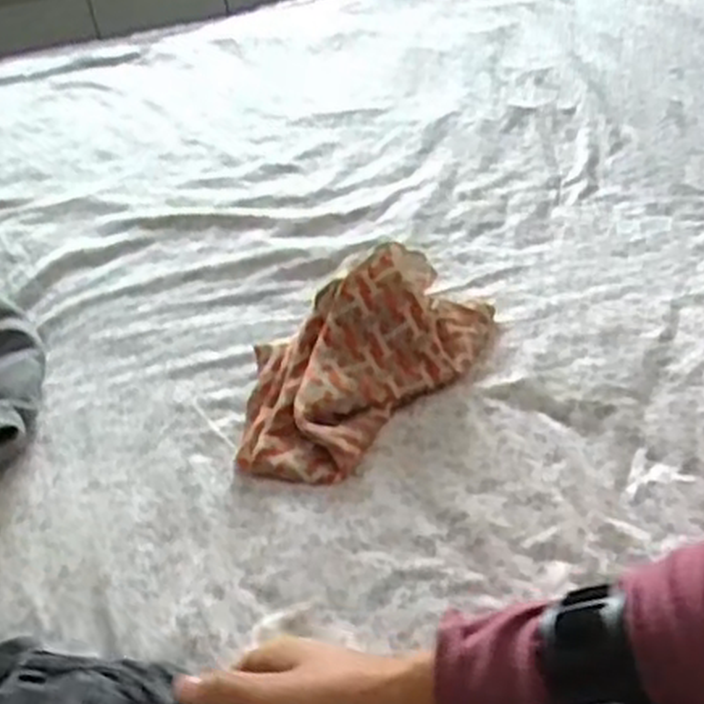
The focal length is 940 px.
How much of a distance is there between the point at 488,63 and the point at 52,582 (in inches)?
38.44

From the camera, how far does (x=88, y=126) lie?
1.270 metres

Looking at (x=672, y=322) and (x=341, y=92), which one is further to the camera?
(x=341, y=92)

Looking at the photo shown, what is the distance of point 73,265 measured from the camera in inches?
38.38

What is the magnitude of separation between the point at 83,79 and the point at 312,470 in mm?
972

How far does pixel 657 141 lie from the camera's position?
1.095m

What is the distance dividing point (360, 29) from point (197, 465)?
0.945m

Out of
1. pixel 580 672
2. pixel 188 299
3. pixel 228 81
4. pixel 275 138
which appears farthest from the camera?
pixel 228 81

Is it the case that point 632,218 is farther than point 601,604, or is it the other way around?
point 632,218

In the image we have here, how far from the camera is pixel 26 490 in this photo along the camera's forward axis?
0.722 meters

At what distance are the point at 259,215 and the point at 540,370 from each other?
38.7 centimetres

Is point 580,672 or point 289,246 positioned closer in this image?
point 580,672

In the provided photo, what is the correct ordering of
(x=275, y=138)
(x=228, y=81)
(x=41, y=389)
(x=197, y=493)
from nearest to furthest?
(x=197, y=493) → (x=41, y=389) → (x=275, y=138) → (x=228, y=81)

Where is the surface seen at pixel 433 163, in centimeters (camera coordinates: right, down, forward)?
(9.5, -21.8, 108.8)

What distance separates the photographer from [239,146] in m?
1.177

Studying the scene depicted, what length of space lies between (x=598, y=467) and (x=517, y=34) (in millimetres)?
923

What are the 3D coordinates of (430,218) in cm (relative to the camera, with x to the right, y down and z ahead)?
(8.4, -14.2, 100.2)

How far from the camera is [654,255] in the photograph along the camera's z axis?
912 millimetres

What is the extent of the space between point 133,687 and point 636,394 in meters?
0.463

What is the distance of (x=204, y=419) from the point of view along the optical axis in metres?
0.768

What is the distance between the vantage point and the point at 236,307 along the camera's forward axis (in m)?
0.884

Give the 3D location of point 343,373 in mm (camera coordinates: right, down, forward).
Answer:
(-7, 18, 752)

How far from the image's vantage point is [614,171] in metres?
1.054
